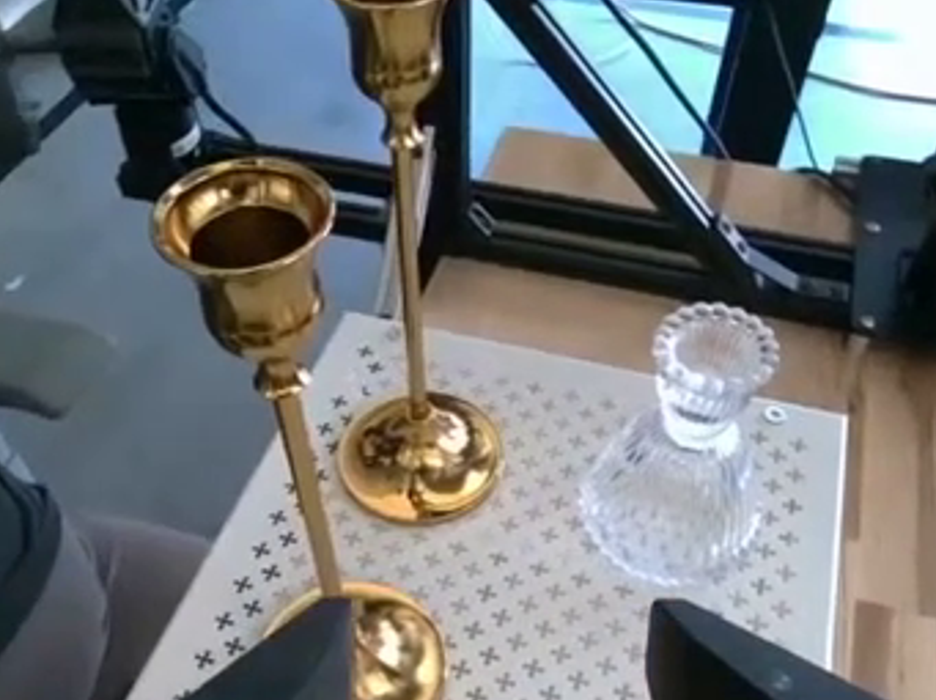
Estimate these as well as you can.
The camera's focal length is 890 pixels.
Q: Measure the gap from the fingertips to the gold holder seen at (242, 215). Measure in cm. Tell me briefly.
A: About 10.0 cm from the gold holder seen at (242, 215).
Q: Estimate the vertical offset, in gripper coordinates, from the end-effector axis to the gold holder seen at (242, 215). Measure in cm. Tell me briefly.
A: You'd move 4.4 cm up.
